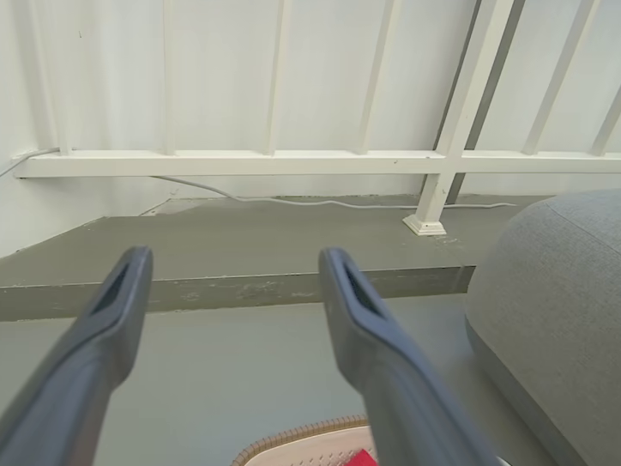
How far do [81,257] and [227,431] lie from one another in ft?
1.38

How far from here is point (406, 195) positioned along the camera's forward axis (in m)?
1.19

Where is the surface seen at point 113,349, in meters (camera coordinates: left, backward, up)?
(0.038, -0.075, -0.023)

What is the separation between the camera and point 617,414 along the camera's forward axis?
1.651 feet

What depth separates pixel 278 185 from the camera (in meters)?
1.07

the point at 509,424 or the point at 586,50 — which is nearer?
the point at 509,424

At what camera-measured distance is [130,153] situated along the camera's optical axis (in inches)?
29.03

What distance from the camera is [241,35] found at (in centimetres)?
83.9

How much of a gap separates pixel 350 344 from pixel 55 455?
5.6cm

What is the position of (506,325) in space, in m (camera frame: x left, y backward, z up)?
(-0.268, -0.649, -0.130)

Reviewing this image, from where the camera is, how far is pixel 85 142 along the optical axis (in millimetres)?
764

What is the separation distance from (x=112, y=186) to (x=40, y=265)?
0.25 m

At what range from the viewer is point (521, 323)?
621mm

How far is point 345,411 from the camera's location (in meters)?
0.65

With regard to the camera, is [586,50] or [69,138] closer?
[69,138]

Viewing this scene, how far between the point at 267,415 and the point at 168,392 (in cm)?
15.3

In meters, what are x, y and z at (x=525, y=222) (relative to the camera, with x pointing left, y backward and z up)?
(-0.291, -0.650, 0.014)

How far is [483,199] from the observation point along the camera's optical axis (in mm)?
1252

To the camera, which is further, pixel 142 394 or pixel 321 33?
pixel 321 33

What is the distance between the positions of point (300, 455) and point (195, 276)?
0.38 meters

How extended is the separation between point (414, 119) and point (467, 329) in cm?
53.7
